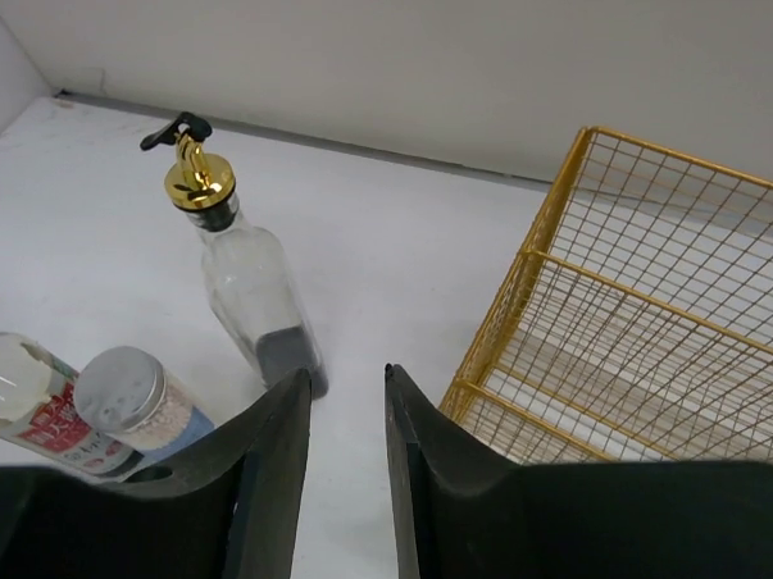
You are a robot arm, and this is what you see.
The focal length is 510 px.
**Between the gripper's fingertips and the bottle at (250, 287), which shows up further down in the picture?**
The gripper's fingertips are further down in the picture.

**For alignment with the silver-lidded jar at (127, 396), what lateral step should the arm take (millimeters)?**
It comes to 148 millimeters left.

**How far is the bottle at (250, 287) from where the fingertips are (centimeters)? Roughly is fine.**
Roughly 18 centimeters.

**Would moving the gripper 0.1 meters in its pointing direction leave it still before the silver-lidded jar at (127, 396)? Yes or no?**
No.

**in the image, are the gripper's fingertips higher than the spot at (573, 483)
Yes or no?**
Yes.

